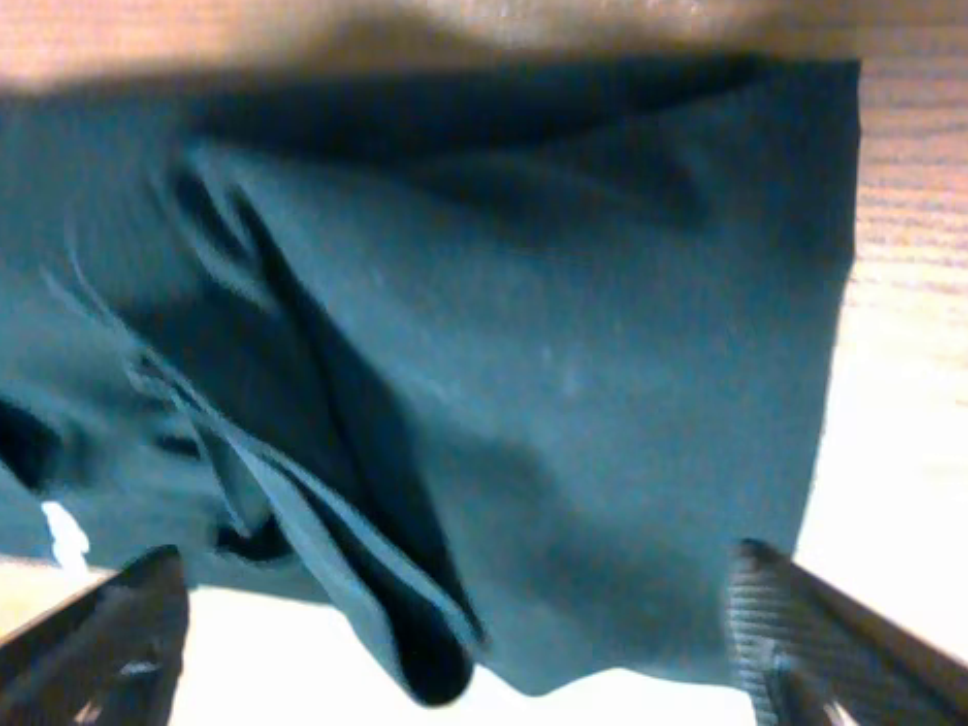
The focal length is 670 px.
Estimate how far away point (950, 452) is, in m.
0.16
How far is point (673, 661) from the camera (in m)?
0.18
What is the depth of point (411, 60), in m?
0.16
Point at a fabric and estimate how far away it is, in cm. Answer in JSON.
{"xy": [384, 333], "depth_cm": 14.1}
